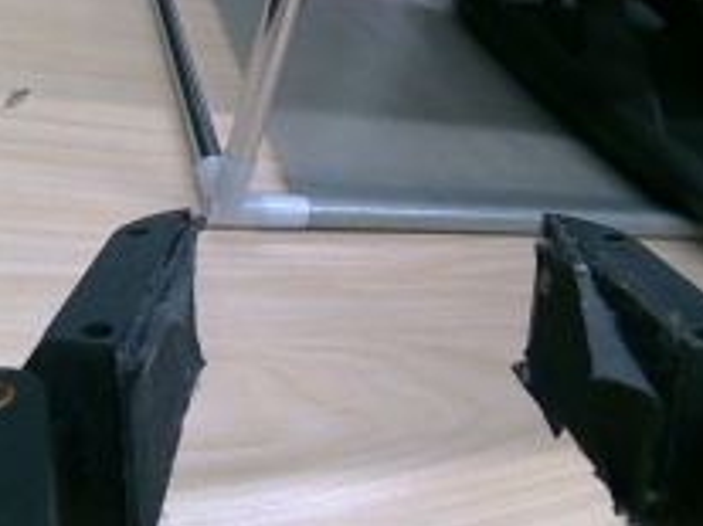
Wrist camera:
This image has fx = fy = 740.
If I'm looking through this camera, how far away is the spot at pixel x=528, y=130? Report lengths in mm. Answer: 363
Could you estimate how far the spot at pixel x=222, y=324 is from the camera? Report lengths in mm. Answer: 218
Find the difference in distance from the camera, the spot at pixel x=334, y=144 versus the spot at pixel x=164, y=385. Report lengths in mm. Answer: 218
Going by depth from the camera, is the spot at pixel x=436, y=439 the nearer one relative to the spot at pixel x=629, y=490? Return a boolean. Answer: False
